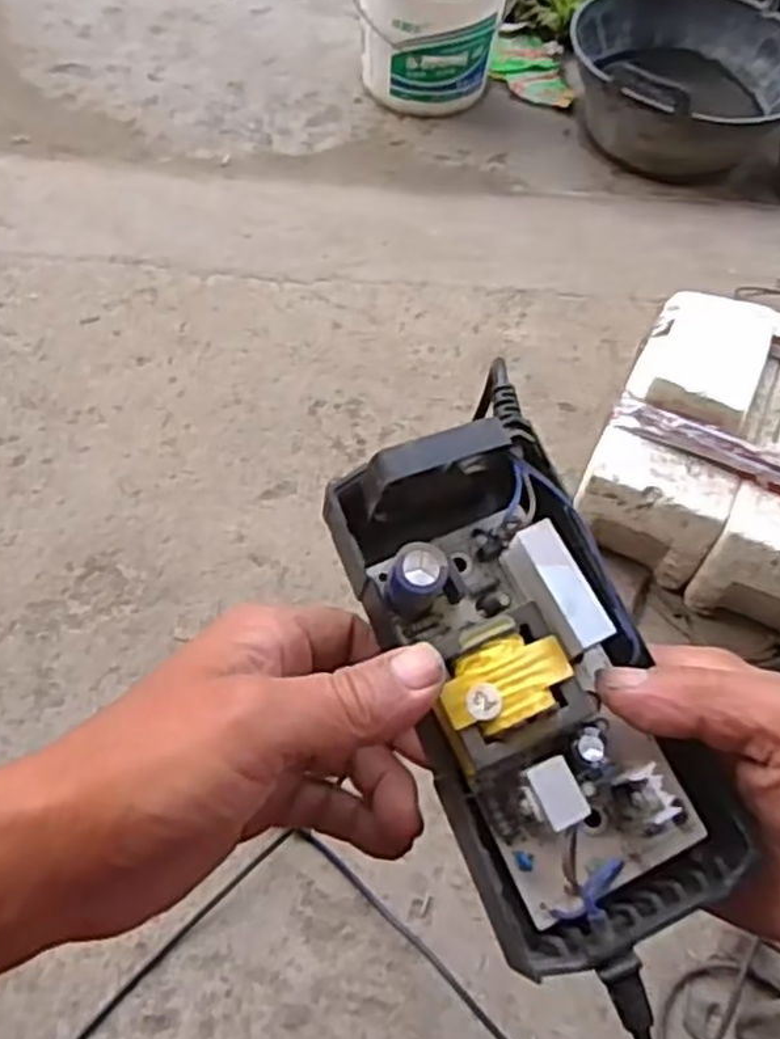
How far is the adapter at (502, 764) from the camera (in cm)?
28.3
